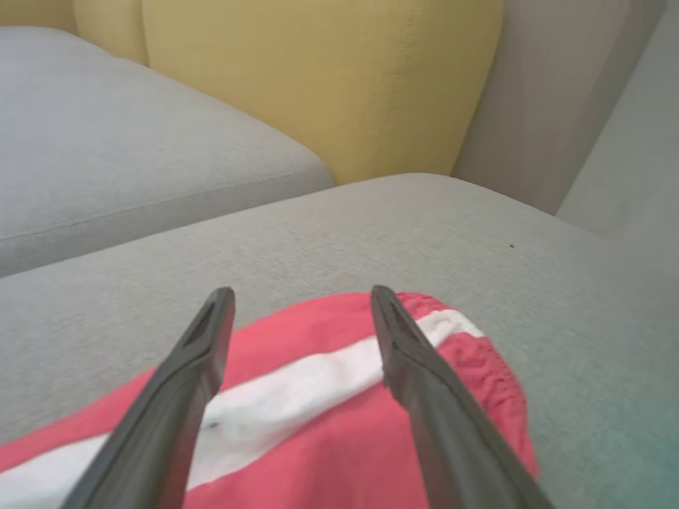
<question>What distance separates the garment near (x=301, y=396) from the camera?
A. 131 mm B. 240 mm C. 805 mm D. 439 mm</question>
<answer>A.</answer>
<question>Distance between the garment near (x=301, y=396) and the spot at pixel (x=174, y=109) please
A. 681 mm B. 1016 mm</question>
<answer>A.</answer>
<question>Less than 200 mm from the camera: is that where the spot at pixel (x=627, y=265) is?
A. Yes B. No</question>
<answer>B.</answer>
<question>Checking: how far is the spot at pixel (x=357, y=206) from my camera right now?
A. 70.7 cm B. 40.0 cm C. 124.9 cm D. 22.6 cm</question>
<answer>B.</answer>
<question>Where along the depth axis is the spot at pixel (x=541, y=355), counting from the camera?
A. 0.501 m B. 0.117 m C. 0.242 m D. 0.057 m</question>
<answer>C.</answer>
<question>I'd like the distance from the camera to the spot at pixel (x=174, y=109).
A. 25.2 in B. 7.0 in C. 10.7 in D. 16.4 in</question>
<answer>A.</answer>
